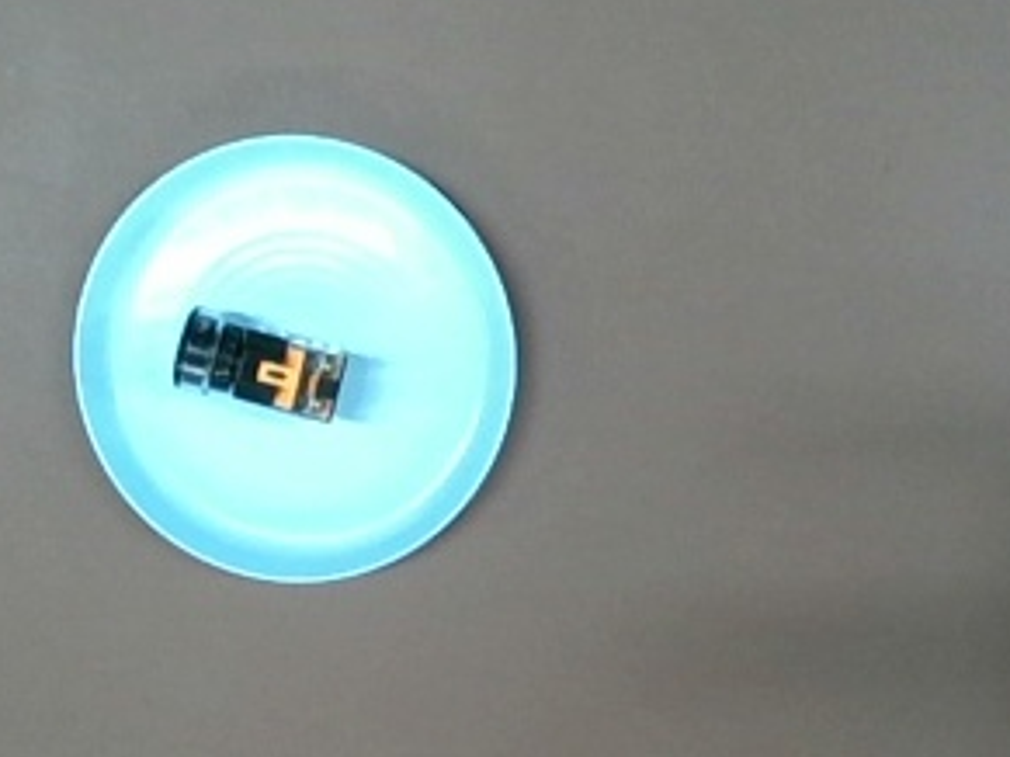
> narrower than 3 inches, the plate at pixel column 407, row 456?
No.
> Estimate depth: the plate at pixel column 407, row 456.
577 millimeters.
